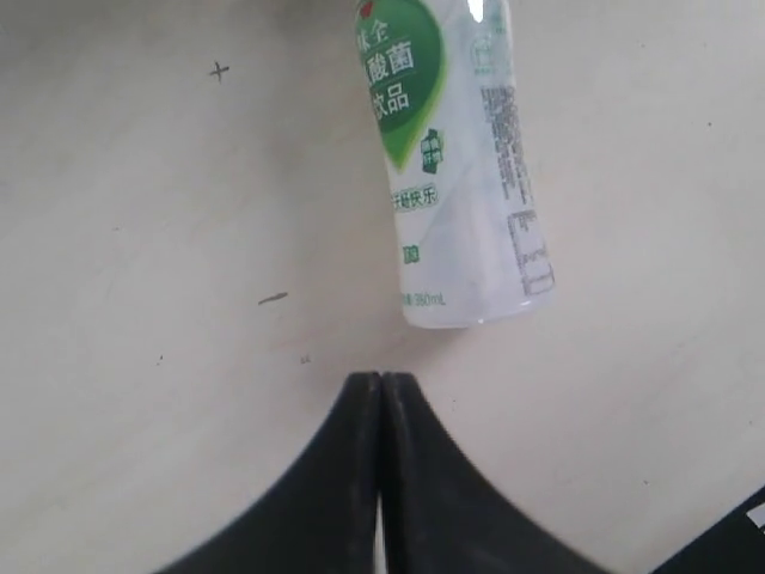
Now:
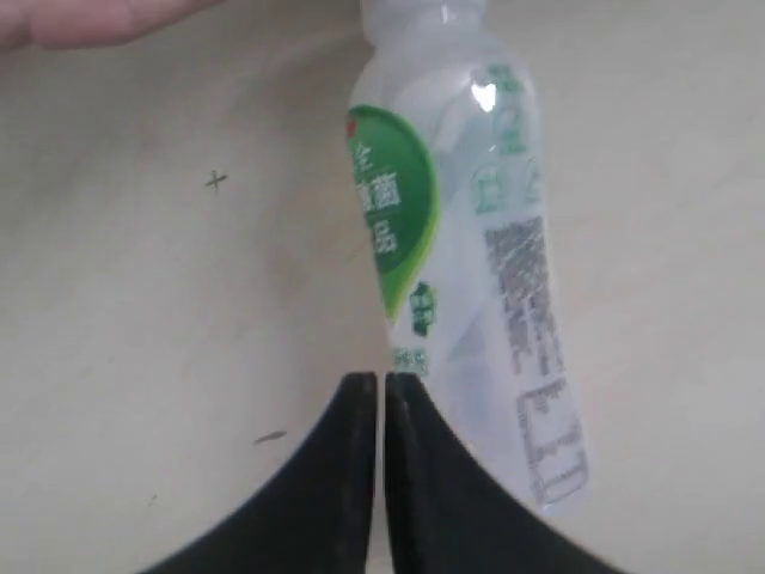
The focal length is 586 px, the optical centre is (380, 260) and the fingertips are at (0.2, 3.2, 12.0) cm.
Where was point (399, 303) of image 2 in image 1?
[410, 150]
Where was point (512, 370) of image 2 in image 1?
[503, 195]
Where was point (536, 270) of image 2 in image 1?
[514, 126]
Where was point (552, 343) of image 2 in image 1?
[527, 183]
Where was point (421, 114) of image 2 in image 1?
out of view
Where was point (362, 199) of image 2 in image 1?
[373, 72]
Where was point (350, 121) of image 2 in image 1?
[366, 4]
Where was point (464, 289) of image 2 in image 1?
[466, 133]
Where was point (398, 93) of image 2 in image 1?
out of view
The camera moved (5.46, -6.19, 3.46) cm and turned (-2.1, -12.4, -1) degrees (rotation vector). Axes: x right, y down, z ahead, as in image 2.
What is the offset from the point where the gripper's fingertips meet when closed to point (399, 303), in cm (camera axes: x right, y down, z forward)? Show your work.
In image 1: (410, 150)
Lens distortion: small
Corrected for the turn = (410, 150) rotated by (2.1, 12.4, 1) degrees = (544, 125)
Disparity in y = 125 − 303 = -178 px
Pixels from centre = 125 − 260 = -135 px
Depth = (focal length × move down − pixels from centre × move ahead) / disparity = (586 × (-6.19) − (-135) × 3.46) / (-178) = (-3627.34 − (-467.1)) / (-178) = -3160.24 / (-178) = 17.8 cm
Right of the camera = (x − centre x) × depth / focal length = (399 − 380) × 17.8 / 586 = 0.6 cm
Down from the camera = (y − centre y) × depth / focal length = (303 − 260) × 17.8 / 586 = 1.3 cm
Offset = (right, down, depth) − fingertips = (0.6, 1.3, 17.8) − (0.2, 3.2, 12.0) = (0.4, -1.9, 5.8) cm
Would closing now pinch that exact spot? no
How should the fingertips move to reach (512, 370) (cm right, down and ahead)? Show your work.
In image 1: (503, 195)
Lens distortion: small
Corrected for the turn = (503, 195) rotated by (2.1, 12.4, 1) degrees = (646, 171)
Disparity in y = 171 − 370 = -199 px
Pixels from centre = 171 − 260 = -89 px
Depth = (focal length × move down − pixels from centre × move ahead) / disparity = (586 × (-6.19) − (-89) × 3.46) / (-199) = (-3627.34 − (-307.94)) / (-199) = -3319.4 / (-199) = 16.7 cm
Right of the camera = (x − centre x) × depth / focal length = (512 − 380) × 16.7 / 586 = 3.8 cm
Down from the camera = (y − centre y) × depth / focal length = (370 − 260) × 16.7 / 586 = 3.1 cm
Offset = (right, down, depth) − fingertips = (3.8, 3.1, 16.7) − (0.2, 3.2, 12.0) = (3.6, -0.1, 4.7) cm
Would closing now pinch that exact spot? no
